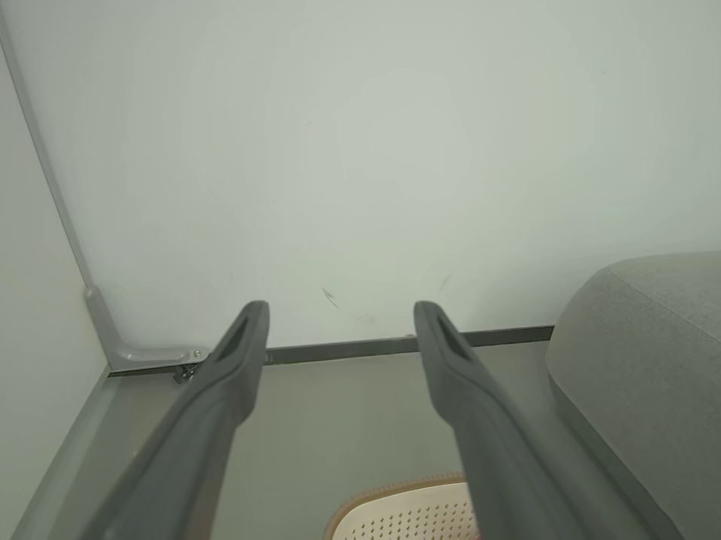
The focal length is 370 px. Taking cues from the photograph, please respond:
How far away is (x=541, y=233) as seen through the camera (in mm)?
834

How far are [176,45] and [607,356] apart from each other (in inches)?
33.70

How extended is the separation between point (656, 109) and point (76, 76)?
1.081 m

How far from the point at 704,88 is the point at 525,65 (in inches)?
15.38

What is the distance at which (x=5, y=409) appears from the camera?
0.475m

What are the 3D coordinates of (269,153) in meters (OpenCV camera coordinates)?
(-0.172, -0.220, 0.692)

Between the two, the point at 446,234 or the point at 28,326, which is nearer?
the point at 28,326

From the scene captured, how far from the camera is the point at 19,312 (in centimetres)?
53.1

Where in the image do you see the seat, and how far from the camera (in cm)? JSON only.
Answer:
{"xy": [686, 352], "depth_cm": 45.1}

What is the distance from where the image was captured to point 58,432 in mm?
573

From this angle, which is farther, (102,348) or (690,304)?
(102,348)

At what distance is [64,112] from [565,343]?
0.981 metres

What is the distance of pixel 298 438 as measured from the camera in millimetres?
697

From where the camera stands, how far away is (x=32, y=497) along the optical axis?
1.623 feet

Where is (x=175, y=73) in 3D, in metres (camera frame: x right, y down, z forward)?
(-0.316, -0.336, 0.618)

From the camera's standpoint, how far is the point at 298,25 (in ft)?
2.002

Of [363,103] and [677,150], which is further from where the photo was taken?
[677,150]

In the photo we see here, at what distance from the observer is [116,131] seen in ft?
2.106
